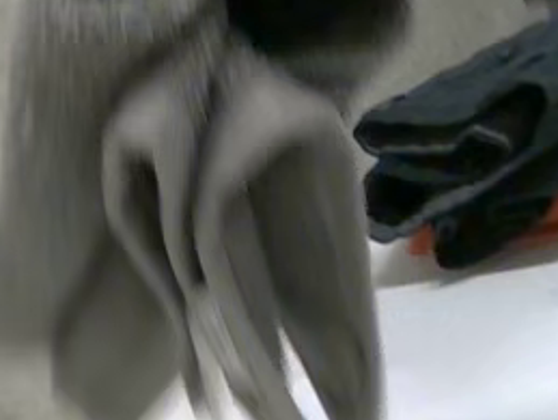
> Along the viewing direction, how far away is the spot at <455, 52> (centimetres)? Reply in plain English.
Close to 133.7 cm.
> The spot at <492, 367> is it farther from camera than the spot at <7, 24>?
no
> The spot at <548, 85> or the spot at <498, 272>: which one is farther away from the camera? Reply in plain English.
The more distant is the spot at <498, 272>.
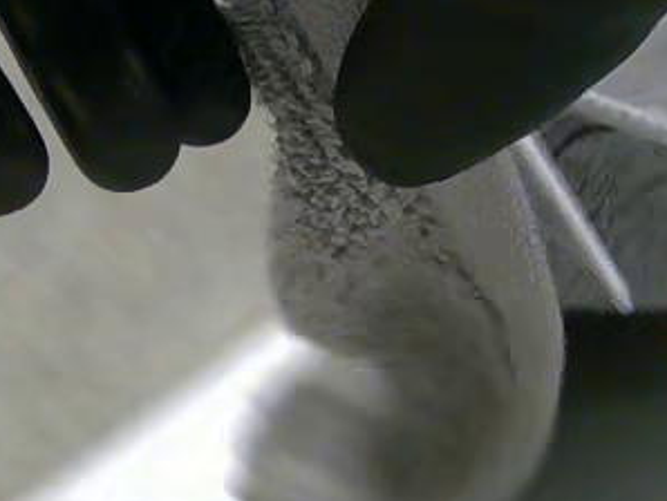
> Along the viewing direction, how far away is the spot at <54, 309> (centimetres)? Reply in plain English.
Close to 57.3 cm.
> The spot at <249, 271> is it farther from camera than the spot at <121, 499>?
yes
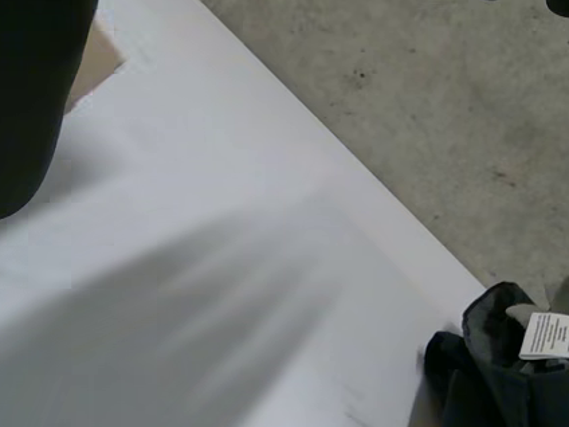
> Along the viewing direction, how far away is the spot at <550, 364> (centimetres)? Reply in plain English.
Close to 26.2 cm.
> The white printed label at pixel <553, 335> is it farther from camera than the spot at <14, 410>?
yes
